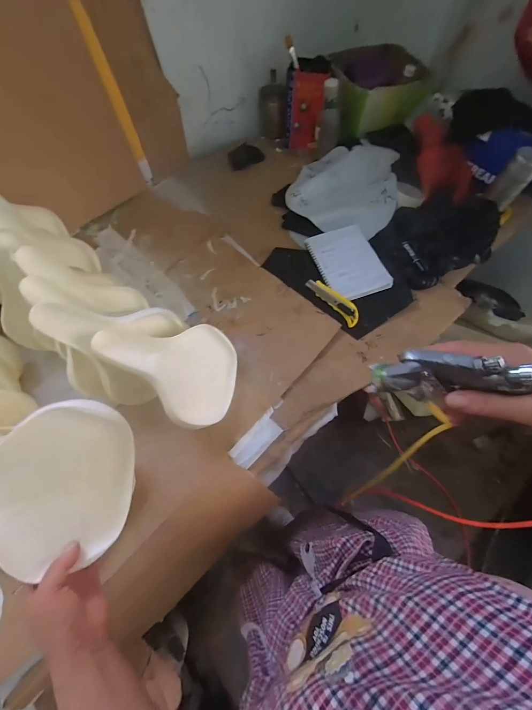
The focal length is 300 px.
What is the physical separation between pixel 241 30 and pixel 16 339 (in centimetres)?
97.4

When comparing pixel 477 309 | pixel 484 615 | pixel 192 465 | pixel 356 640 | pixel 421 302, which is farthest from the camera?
pixel 477 309

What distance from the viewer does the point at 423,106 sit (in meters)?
0.836

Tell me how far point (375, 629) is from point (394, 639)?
1.8 centimetres

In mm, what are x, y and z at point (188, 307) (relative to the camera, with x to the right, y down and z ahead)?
(-183, -112, 713)

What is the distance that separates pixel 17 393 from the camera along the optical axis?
573 millimetres

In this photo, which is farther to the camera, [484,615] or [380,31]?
[380,31]

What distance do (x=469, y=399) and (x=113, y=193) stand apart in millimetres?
958

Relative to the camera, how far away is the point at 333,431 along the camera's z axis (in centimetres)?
123.9

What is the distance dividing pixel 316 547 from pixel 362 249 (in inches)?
25.10

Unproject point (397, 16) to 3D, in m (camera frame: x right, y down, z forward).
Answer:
(0.387, -0.997, 0.890)

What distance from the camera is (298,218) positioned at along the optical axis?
0.799 meters

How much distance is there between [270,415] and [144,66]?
85.5 centimetres

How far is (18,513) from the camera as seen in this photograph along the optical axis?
333 mm

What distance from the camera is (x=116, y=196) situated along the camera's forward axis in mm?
842

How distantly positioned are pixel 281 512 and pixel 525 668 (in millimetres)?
1032

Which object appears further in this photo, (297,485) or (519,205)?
(297,485)

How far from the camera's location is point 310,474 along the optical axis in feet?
4.037

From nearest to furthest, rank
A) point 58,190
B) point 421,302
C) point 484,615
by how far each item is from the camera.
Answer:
1. point 484,615
2. point 421,302
3. point 58,190

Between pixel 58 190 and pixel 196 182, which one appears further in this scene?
pixel 196 182

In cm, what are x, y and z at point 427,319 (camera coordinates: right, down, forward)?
(35.3, -7.7, 66.1)

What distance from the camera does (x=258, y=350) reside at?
662 mm

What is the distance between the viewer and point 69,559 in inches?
13.44
